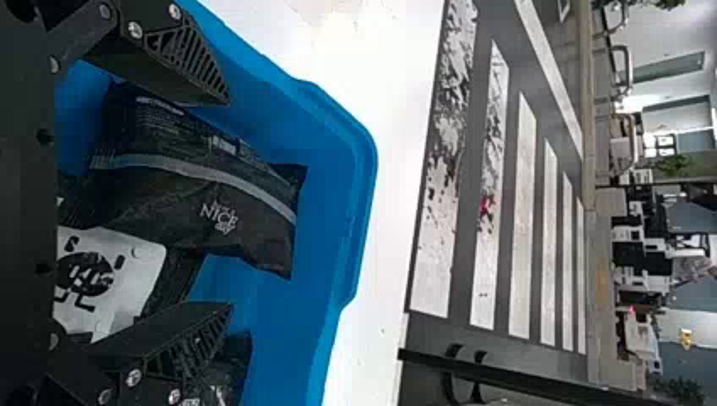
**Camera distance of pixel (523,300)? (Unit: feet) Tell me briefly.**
Along the camera's viewing axis, pixel (523,300) is 10.5 feet out.

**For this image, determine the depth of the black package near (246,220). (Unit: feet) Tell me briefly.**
From the viewpoint of this photo, the black package near (246,220) is 0.7 feet away.

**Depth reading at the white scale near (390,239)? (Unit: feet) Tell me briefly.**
No white scale in view, so I can't say.

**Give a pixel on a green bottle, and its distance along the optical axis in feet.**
I'd need a view that shows the green bottle, and this one doesn't.

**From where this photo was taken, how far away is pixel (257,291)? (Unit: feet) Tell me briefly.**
Relative to the camera, pixel (257,291) sits at a depth of 0.8 feet.

